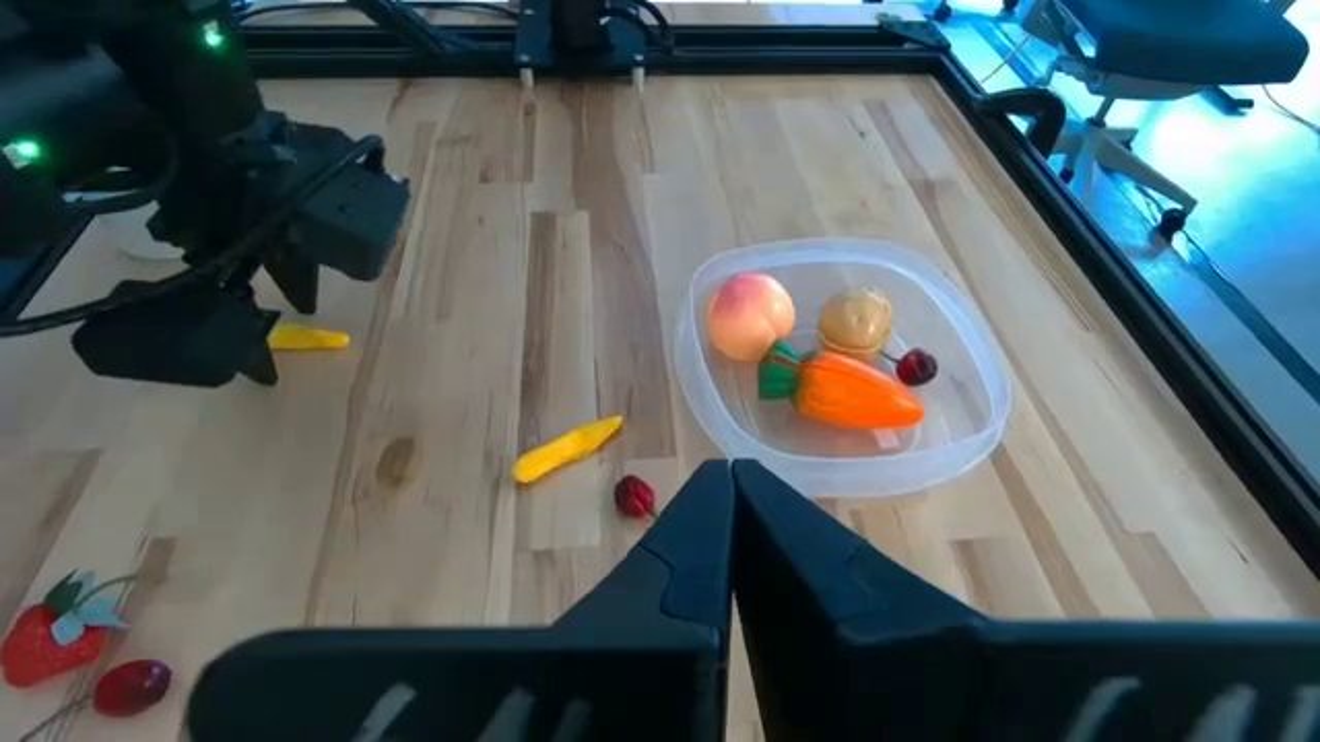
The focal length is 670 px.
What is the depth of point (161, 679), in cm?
27.3
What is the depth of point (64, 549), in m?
0.314
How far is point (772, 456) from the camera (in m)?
0.364
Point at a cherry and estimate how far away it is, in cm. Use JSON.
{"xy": [135, 683], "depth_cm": 26.9}
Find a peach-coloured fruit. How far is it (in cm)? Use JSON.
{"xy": [749, 312], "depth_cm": 39.7}
